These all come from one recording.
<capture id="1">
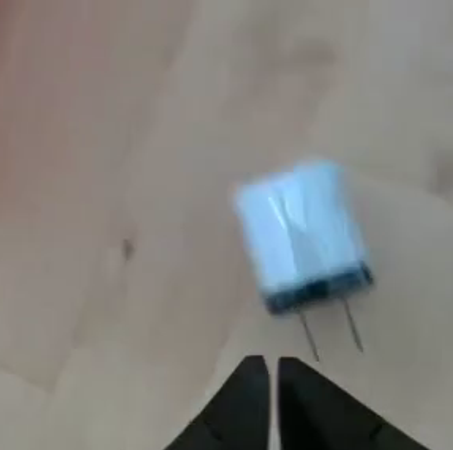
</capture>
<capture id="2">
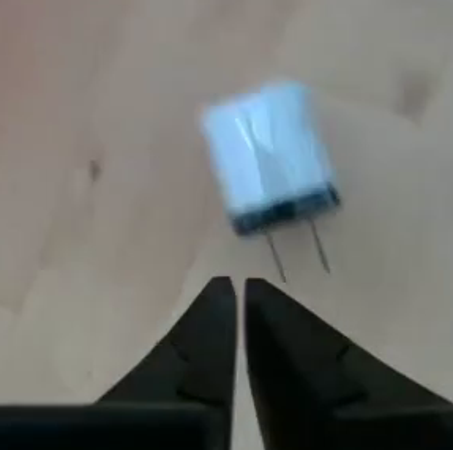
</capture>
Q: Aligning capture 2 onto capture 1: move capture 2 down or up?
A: Down.
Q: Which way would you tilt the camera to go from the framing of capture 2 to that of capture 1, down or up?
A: Up.
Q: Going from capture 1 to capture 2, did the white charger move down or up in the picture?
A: Up.
